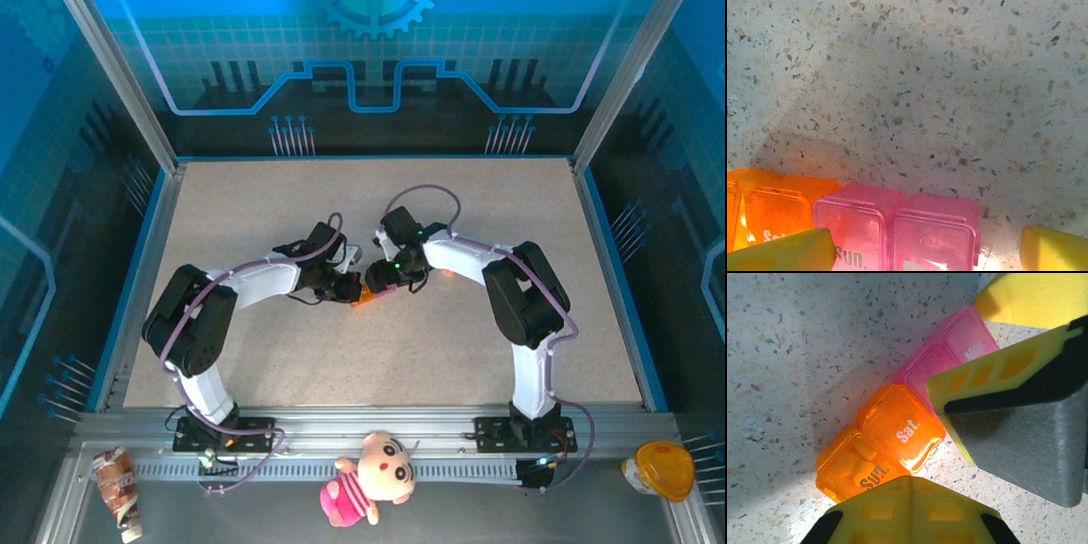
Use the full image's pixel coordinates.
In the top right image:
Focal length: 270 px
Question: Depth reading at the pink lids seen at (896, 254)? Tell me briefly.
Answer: It's about 3.4 inches away.

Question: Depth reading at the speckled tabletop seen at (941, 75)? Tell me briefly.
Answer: It's about 3.8 inches away.

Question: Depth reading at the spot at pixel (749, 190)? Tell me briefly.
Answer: It's about 4.1 inches away.

